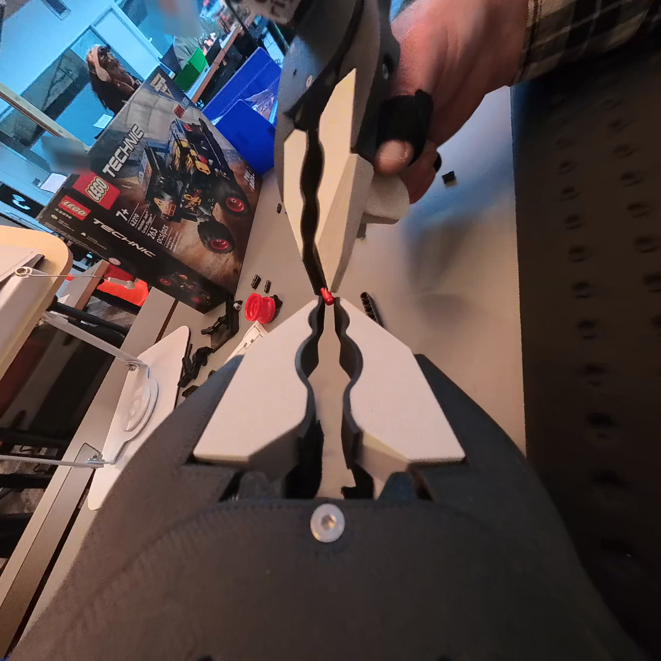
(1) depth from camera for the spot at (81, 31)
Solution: 4.793 meters.
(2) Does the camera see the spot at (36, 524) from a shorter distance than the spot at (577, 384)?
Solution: No
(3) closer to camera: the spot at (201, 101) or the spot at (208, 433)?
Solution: The spot at (208, 433), it seems.
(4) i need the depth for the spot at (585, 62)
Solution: The spot at (585, 62) sits about 0.190 meters away.
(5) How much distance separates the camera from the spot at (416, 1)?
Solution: Close to 0.153 meters.
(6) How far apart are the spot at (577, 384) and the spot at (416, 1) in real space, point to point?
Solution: 0.216 meters
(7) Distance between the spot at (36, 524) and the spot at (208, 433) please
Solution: Around 0.628 meters, point to point.
